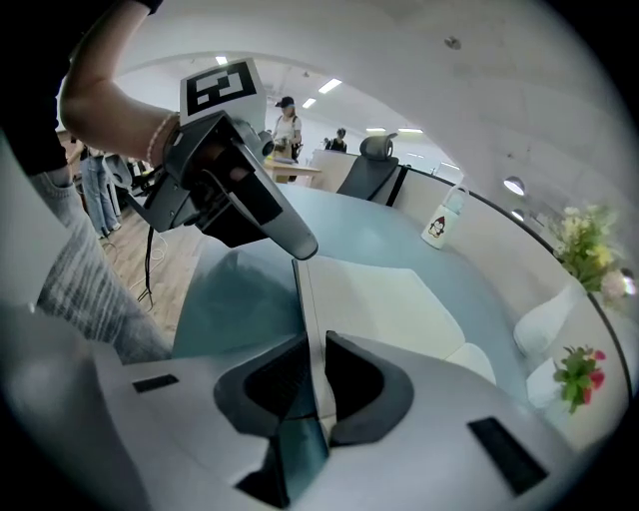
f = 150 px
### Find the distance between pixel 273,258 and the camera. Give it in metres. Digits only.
0.188

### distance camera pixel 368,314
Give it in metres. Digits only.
0.145

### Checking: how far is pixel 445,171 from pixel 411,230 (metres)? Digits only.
5.071

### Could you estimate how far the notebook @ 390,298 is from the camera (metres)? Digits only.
0.166

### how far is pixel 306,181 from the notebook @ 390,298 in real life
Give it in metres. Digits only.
1.840

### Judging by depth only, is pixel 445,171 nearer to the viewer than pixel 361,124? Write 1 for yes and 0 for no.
1

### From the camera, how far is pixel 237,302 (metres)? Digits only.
0.127

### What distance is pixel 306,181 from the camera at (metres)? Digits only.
1.699

